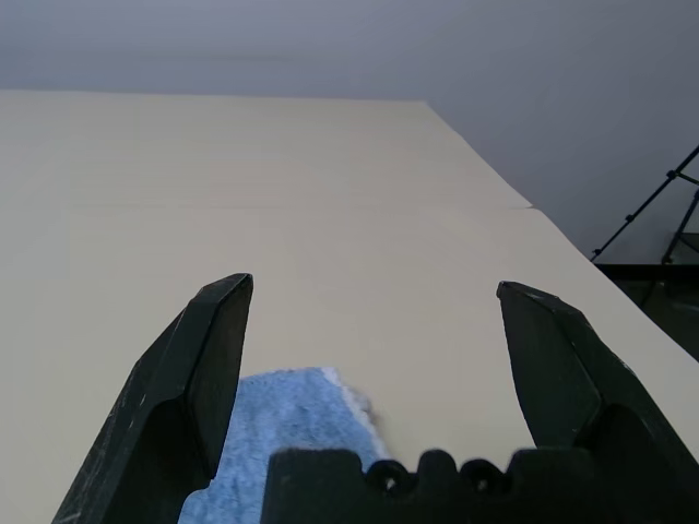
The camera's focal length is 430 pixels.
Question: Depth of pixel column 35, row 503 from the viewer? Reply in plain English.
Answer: Approximately 19.2 cm.

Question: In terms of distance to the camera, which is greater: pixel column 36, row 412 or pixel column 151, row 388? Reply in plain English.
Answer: I'd go with pixel column 36, row 412.

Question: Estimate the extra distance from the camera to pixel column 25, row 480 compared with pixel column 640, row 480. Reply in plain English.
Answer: Pixel column 25, row 480 is farther by 13.1 cm.

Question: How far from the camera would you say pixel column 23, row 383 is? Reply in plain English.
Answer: That's 25.2 cm.

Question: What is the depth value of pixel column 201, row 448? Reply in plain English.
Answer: I'd say 8.0 cm.

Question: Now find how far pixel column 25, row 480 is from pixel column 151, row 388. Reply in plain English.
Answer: Straight line: 19.3 cm.

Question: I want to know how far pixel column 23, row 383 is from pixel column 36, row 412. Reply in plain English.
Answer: 2.8 cm or so.

